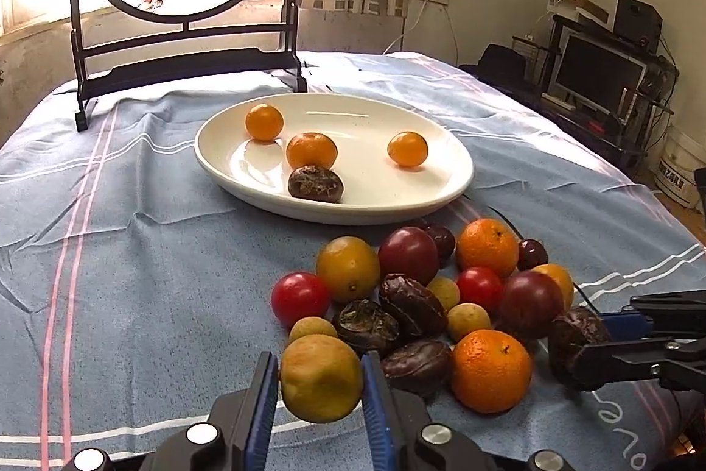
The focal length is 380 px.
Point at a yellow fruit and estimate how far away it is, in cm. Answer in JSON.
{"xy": [321, 378], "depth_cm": 10.7}
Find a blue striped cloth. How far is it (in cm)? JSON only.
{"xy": [78, 286], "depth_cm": 21.5}
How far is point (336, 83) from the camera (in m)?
0.606
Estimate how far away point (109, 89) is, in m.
0.466
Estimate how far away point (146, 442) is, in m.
0.149
